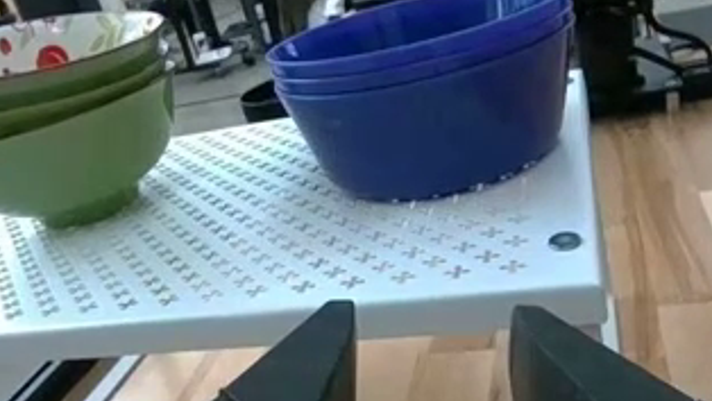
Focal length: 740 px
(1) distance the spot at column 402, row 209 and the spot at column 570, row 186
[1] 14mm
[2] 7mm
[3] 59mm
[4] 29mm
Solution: 3
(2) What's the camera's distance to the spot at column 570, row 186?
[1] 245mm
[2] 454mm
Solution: 1
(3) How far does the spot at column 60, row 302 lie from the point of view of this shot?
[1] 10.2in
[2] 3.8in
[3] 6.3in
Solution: 1
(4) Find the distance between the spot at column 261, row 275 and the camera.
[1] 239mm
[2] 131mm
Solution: 1
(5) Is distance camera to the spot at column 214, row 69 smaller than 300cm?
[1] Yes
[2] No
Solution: 2
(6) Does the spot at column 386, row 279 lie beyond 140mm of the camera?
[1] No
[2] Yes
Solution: 2
